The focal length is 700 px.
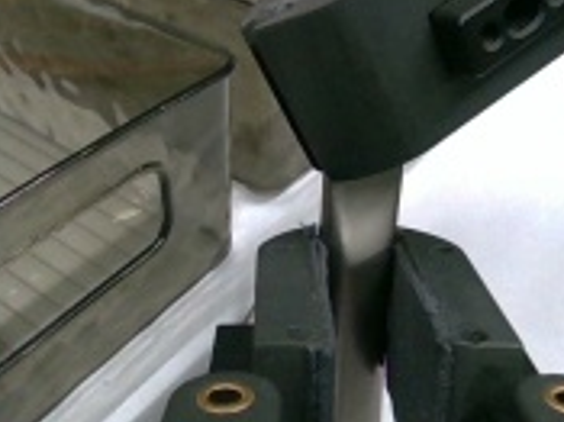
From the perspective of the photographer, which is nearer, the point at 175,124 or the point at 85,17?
the point at 175,124

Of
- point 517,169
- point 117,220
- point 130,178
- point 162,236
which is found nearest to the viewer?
point 130,178

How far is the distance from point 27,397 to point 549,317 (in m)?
0.168

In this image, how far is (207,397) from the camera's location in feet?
0.221

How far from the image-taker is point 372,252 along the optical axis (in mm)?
90

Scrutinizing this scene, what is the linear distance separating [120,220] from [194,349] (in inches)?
2.53

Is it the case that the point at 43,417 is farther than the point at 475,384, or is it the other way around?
the point at 43,417

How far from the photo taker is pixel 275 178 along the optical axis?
0.268m

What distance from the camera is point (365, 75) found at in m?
0.081

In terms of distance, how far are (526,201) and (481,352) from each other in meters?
0.226

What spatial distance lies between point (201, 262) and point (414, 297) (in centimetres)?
16.0

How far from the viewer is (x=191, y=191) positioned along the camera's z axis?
0.210 metres

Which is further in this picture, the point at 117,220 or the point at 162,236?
the point at 117,220

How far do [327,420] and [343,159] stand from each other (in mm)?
32

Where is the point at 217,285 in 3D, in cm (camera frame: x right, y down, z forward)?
(-2.2, 2.6, 23.9)

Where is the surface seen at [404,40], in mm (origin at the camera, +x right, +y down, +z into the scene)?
(14, -19, 80)

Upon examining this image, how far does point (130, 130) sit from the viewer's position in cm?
17.6

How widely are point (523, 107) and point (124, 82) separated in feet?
0.624

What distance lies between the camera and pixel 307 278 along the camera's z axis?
0.277 ft

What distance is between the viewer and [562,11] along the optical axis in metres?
0.084

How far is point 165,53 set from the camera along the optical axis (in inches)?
8.67

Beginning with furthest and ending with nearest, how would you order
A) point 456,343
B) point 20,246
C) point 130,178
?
point 130,178 > point 20,246 > point 456,343

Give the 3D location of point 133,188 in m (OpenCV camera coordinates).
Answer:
(-0.057, -0.008, 0.272)
